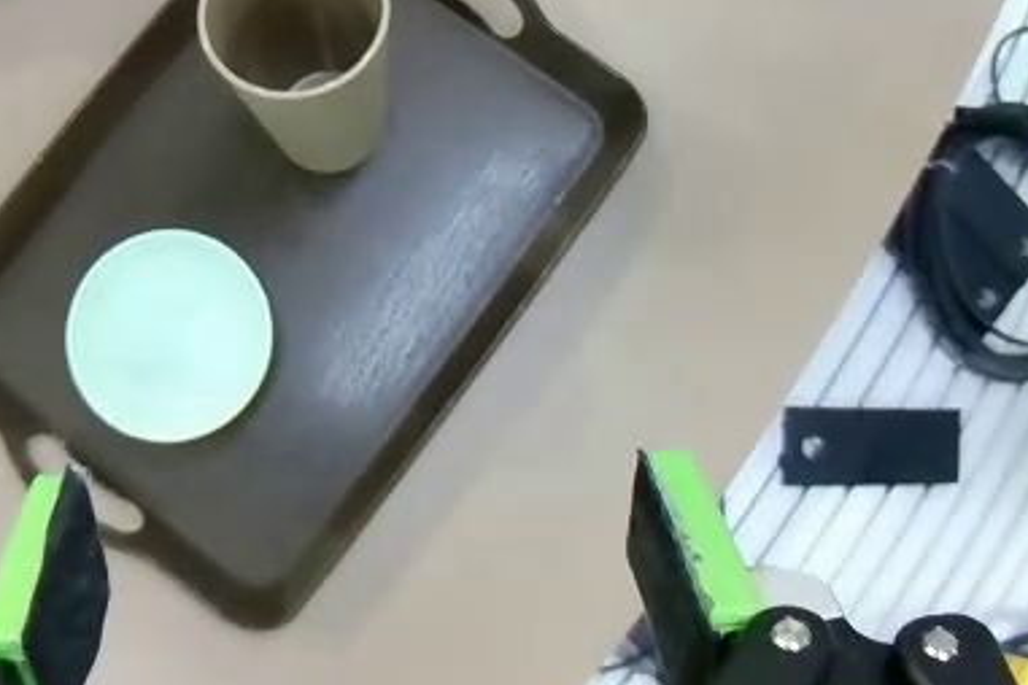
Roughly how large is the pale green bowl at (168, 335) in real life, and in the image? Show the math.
Real span ~ 11.6 cm
Edge pixels: (169, 230), (169, 443)
Span in pixels = 443 - 230 = 213 px
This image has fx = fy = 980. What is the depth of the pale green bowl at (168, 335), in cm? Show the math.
Depth = focal length * real span / span in pixels = 980 * 11.6 / 213 = 53.4 cm
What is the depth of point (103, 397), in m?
0.506
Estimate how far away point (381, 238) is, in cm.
57.6
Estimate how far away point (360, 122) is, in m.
0.507
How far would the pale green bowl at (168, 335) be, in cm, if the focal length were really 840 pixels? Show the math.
Depth = focal length * real span / span in pixels = 840 * 11.6 / 213 = 45.7 cm
